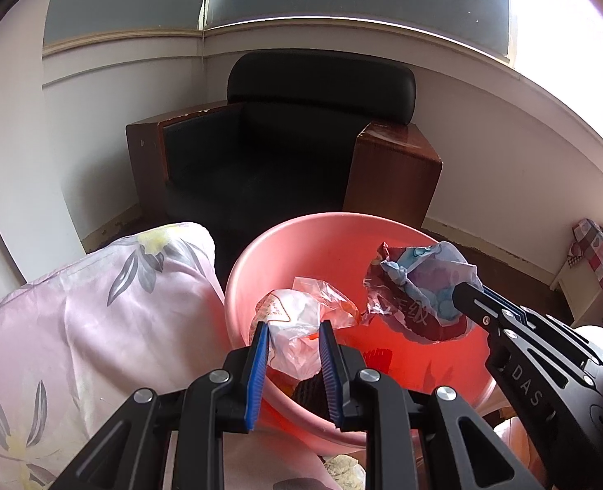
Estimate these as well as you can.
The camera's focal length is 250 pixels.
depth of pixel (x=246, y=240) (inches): 25
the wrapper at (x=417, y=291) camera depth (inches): 6
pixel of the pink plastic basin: (x=305, y=240)
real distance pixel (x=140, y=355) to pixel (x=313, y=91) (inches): 41
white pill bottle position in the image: not in the image
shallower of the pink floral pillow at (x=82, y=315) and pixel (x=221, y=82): pink floral pillow at (x=82, y=315)
